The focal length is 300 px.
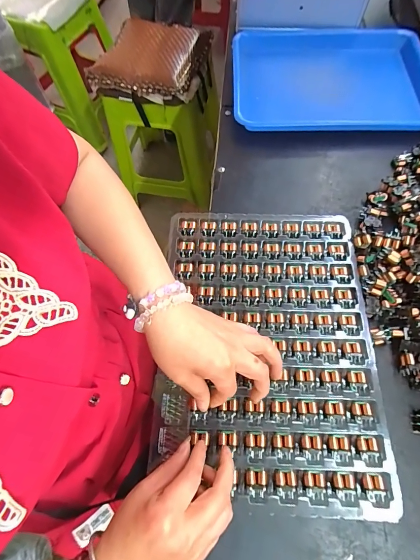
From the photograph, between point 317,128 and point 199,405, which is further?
point 317,128

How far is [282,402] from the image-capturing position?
32.2 centimetres

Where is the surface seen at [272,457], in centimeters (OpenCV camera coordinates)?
(6.2, 17.7, 30.1)

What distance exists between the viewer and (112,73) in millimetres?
883

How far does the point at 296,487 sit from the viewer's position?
0.29 meters

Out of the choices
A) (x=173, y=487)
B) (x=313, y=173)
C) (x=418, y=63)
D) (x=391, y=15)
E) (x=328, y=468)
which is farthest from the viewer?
(x=391, y=15)

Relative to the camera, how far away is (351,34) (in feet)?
1.90

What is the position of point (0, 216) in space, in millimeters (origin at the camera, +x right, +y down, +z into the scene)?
(-135, -41, 195)

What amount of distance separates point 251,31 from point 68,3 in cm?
114.0

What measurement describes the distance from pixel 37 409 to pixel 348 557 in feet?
1.00

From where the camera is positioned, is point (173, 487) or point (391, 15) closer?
point (173, 487)

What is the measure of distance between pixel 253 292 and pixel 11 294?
0.835 feet

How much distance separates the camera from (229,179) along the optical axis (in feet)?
1.53

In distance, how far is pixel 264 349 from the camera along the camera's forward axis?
29.0 cm

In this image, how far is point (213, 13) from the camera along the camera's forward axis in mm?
1747

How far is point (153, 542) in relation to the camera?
225mm

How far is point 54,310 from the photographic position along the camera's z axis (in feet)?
0.71

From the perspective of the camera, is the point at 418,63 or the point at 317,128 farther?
the point at 418,63

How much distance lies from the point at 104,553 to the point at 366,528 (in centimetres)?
23.7

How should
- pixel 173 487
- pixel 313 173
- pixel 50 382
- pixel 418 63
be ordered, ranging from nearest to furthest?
pixel 50 382, pixel 173 487, pixel 313 173, pixel 418 63

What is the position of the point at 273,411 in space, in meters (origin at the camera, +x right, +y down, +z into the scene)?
(0.067, 0.139, 0.319)

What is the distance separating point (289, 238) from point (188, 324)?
0.670 ft

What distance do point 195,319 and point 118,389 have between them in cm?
13.6
